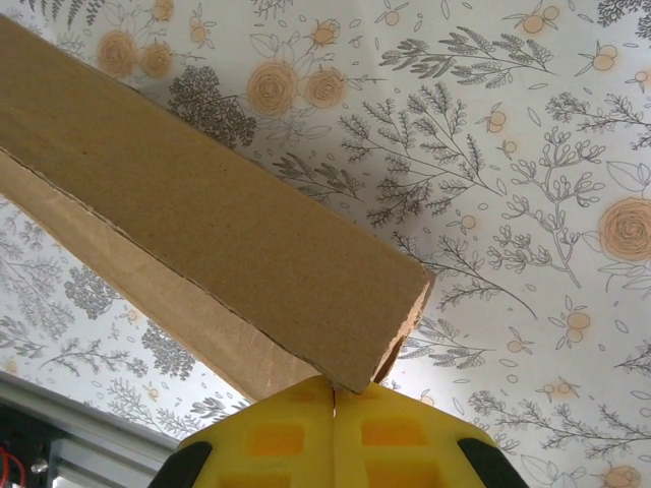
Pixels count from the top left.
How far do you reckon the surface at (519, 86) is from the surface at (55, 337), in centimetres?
Somewhere around 44.7 centimetres.

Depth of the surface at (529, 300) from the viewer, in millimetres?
It's roughly 261 millimetres from the lens.

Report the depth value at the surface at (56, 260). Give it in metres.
Somewhere near 0.369 metres.

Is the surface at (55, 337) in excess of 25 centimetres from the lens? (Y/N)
Y

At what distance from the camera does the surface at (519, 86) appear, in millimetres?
About 251 millimetres from the camera.

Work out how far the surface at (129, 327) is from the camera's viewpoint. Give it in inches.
It's roughly 13.9 inches from the lens.

